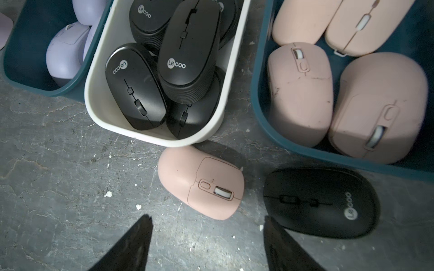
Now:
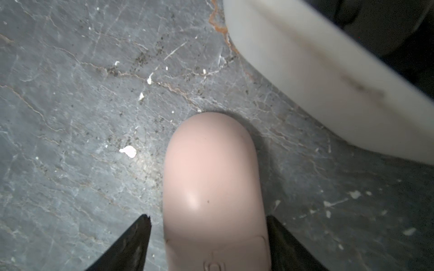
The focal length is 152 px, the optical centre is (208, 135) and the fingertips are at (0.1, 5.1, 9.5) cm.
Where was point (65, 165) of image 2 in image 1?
[81, 217]
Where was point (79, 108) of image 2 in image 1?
[82, 184]
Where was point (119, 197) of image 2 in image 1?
[109, 221]
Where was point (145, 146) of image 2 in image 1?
[115, 187]
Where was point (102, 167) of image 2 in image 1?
[98, 209]
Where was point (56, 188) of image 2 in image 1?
[78, 232]
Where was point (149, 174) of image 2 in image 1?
[120, 201]
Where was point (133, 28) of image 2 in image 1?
[98, 137]
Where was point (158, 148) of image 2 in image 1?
[121, 186]
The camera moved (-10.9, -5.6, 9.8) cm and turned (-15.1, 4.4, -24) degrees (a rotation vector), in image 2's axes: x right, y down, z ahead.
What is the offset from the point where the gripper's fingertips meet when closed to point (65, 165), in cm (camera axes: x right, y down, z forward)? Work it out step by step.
Same point in image 1: (81, 217)
Lens distortion: small, but non-square pixels can throw off triangulation
Estimated depth ≈ 11.9 cm
Right of the camera = (x − centre x) × depth / focal length = (65 − 208) × 11.9 / 152 = -11.2 cm
Down from the camera = (y − centre y) × depth / focal length = (165 − 135) × 11.9 / 152 = 2.3 cm
Offset = (right, down, depth) − fingertips = (-11.2, 2.3, 11.9) − (0.1, 5.1, 9.5) = (-11.3, -2.8, 2.4) cm
Between the fingers? no
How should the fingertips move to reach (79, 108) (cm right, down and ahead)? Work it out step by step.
Same point in image 1: (82, 184)
Lens distortion: small, but non-square pixels can throw off triangulation
Estimated depth ≈ 11.7 cm
Right of the camera ≈ -10.0 cm
Down from the camera ≈ -1.9 cm
Offset = (right, down, depth) − fingertips = (-10.0, -1.9, 11.7) − (0.1, 5.1, 9.5) = (-10.1, -7.0, 2.2) cm
Between the fingers? no
